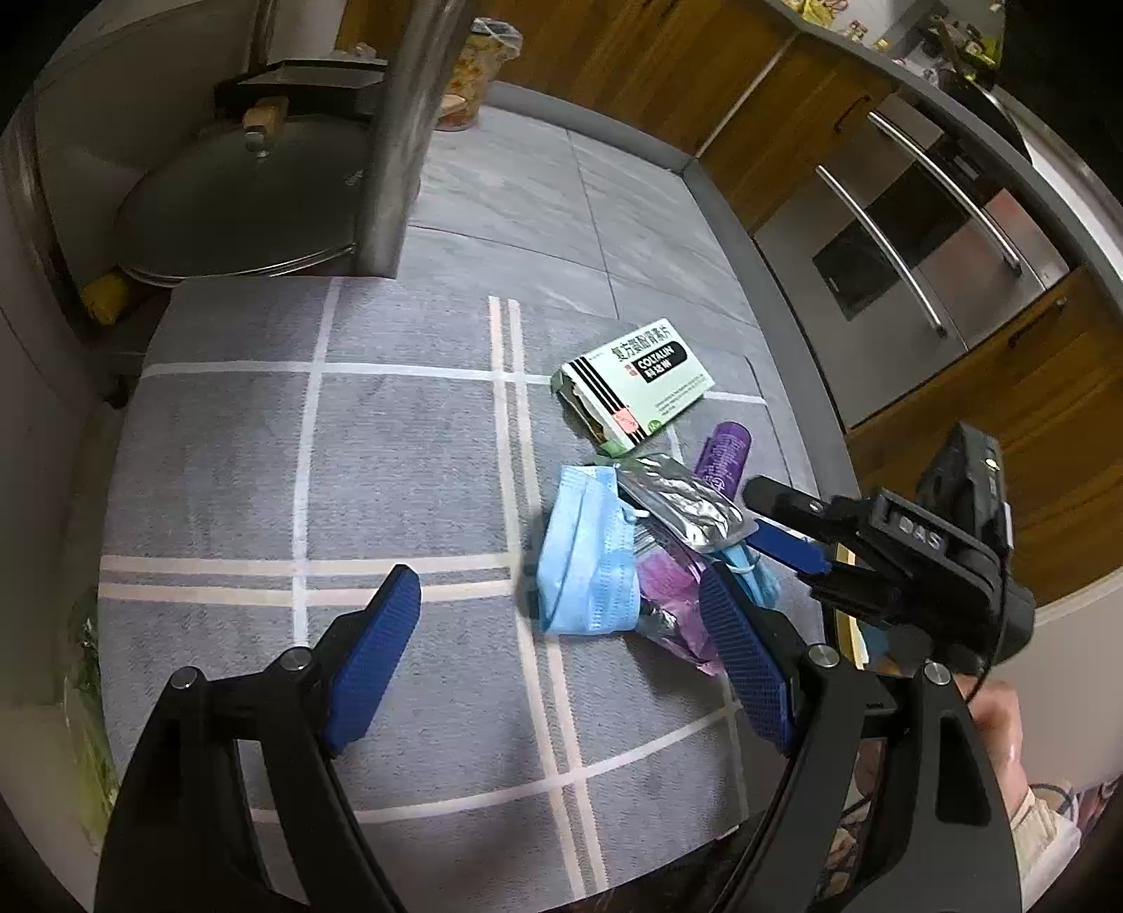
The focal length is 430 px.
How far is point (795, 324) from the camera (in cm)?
83.7
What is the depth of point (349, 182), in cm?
29.5
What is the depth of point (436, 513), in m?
0.222
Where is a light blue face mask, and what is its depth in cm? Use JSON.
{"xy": [587, 562], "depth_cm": 20.2}
